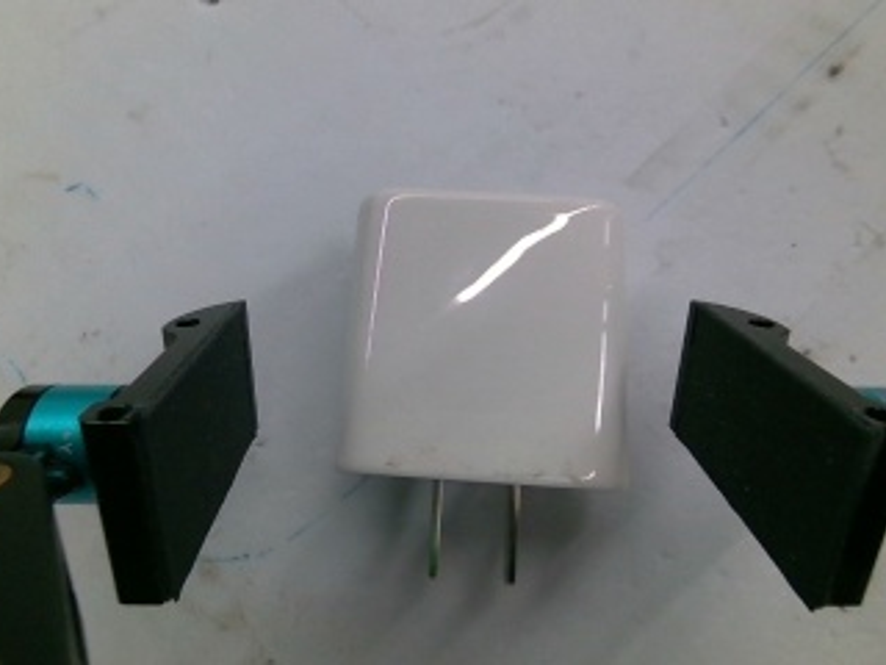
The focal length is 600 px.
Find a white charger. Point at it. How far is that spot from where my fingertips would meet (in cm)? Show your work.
Where the fingertips would meet: pixel (463, 372), depth: about 11.4 cm
White charger: pixel (488, 325), depth: about 9.9 cm
Forward = object depth - fingertip depth = 9.9 - 11.4 = -1.5 cm
Right of the fingertips: about 0.3 cm
Down from the fingertips: about -0.9 cm
Total distance = sqrt(forward^2 + right^2 + down^2) = sqrt((-1.5)^2 + 0.3^2 + (-0.9)^2) = 1.8 cm
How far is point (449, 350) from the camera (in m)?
0.098
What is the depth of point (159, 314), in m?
0.128
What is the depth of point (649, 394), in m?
0.121
